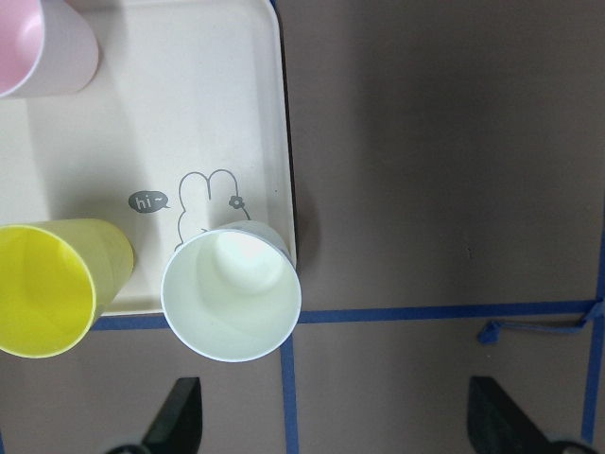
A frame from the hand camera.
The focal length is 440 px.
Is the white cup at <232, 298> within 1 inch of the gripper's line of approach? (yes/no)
No

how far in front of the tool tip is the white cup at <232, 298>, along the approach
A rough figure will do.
~15 centimeters

